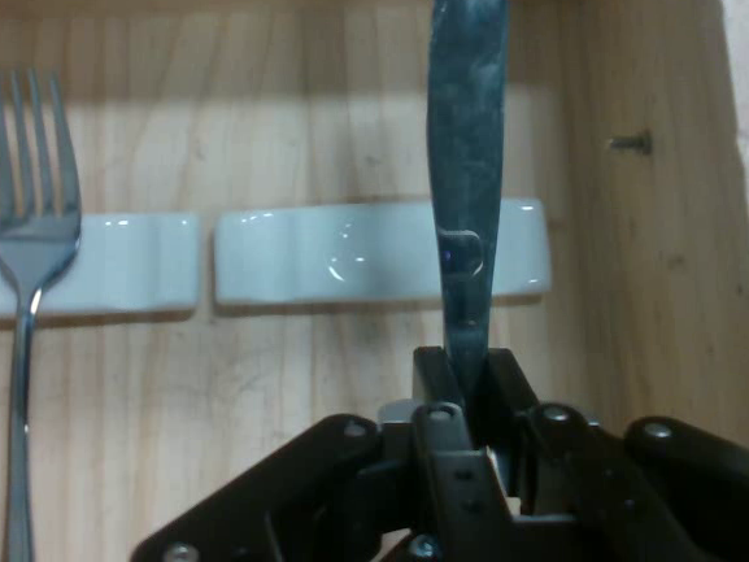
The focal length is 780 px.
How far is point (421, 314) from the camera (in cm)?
27.7
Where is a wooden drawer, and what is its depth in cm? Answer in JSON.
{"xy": [239, 74], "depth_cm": 29.4}
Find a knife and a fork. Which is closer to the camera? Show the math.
Knife: at (467, 48), depth ≈ 17.1 cm
Fork: at (38, 238), depth ≈ 26.8 cm
Comparison: 17.1 < 26.8
Closer to the camera: knife
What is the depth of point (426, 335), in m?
0.28
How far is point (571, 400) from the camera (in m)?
0.27
